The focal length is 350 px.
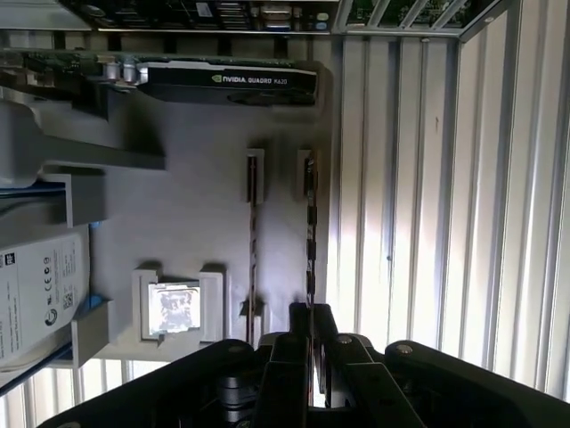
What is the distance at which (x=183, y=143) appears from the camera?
0.245 metres

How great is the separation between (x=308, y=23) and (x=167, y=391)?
21.3 cm

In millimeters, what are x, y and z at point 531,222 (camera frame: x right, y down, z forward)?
(177, 3, 251)

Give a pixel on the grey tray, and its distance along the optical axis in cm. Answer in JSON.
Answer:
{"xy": [197, 178], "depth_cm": 24.7}

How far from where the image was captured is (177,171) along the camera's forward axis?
0.247 meters

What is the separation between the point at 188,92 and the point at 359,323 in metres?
0.195

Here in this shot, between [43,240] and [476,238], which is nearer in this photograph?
[43,240]

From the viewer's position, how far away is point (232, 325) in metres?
0.255

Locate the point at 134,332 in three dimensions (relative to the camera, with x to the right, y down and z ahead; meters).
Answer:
(-0.107, 0.081, 0.248)

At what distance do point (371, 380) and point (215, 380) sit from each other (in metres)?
0.043

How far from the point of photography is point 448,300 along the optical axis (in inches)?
10.18

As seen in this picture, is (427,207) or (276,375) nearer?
(276,375)

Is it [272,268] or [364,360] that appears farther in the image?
[272,268]

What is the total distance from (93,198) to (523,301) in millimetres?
315

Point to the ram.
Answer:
[311,232]

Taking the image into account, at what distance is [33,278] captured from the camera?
199 millimetres

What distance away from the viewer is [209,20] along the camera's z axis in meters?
0.215

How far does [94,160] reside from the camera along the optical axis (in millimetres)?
164

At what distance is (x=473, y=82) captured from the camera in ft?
0.790
